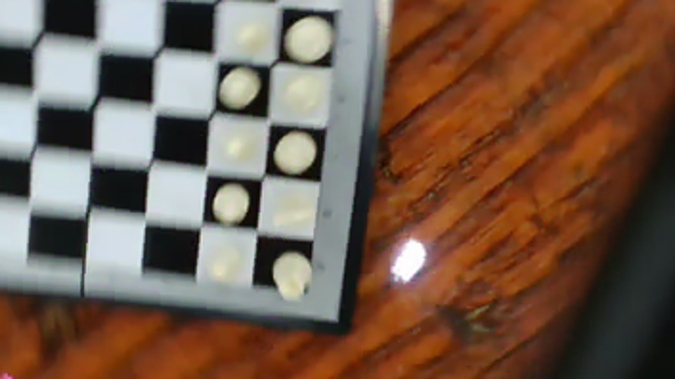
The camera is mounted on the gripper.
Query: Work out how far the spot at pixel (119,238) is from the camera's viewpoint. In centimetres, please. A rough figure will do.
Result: 34
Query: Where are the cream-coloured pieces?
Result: The cream-coloured pieces are on the black and white checkered board.
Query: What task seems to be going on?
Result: It looks like a chess game is being set up or played.
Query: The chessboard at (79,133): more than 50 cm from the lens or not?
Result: no
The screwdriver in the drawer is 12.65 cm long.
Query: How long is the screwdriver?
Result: The screwdriver is 12.65 cm long.
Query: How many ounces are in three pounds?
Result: There are 48 ounces in three pounds.
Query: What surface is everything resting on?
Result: A shiny brown wooden surface.
